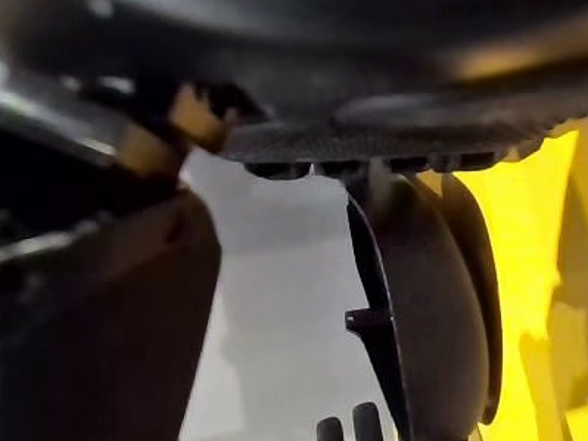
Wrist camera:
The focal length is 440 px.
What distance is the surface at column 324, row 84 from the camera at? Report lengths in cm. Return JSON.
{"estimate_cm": 5.7}
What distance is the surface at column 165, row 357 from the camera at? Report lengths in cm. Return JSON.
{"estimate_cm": 6.3}
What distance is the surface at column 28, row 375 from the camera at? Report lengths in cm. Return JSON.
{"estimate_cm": 4.7}
